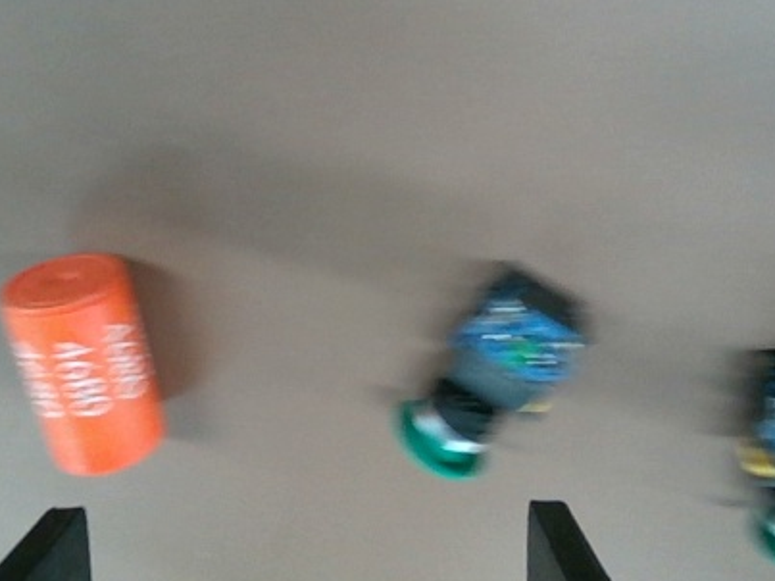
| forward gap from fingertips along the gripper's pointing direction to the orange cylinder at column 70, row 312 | 11.2 cm |
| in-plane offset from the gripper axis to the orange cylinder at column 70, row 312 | 9.7 cm to the left and 2.6 cm up |
